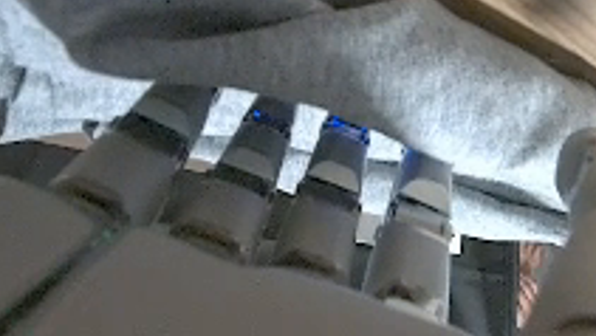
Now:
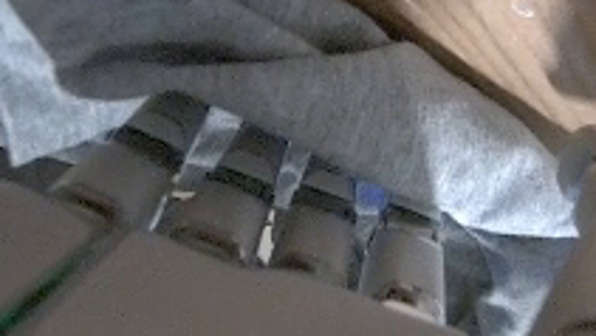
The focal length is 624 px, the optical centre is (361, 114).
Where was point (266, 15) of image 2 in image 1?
moved
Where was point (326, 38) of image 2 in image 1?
moved
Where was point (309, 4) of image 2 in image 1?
moved
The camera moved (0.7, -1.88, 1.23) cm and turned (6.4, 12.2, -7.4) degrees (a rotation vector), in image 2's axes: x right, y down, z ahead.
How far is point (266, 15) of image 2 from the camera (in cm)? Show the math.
Match in image 1: it moved, so can't triangulate
Depth by eye ≈ 11.0 cm
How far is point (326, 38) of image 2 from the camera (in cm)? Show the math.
Match in image 1: it moved, so can't triangulate
Depth by eye ≈ 11.5 cm
